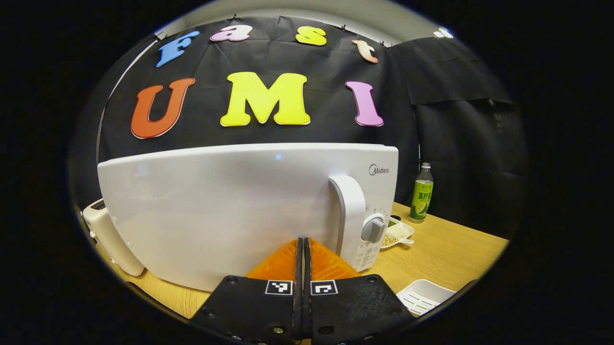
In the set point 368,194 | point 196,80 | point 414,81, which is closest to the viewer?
point 368,194

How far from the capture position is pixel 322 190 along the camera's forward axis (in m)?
0.139

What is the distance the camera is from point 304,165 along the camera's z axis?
5.10 inches

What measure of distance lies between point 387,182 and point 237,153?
162 millimetres

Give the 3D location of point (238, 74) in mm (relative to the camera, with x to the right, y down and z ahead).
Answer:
(-282, -465, 467)

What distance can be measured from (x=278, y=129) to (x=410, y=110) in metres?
0.775

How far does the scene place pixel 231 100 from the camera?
47.6cm

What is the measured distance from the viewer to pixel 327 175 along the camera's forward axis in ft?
0.452

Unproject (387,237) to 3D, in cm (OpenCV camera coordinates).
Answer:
(20.0, 18.0, 31.1)

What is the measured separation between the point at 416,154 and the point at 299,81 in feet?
2.500

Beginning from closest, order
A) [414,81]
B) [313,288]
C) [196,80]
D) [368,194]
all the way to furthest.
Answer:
[313,288] → [368,194] → [196,80] → [414,81]

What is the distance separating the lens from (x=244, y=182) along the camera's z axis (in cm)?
11.6

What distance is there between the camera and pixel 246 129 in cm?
51.2

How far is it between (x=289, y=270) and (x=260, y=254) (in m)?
0.059

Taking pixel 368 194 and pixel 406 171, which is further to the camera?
pixel 406 171

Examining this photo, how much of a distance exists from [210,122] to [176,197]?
0.493 meters

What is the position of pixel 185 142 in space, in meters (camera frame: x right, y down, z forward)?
(-0.443, -0.128, 0.425)

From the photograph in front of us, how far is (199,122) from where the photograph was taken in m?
0.438

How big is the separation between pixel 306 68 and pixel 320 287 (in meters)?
0.804

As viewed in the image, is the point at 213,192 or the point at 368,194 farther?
the point at 368,194

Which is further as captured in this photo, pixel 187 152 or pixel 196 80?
pixel 196 80

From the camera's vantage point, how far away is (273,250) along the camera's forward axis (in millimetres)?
134

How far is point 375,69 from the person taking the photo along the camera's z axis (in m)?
0.689
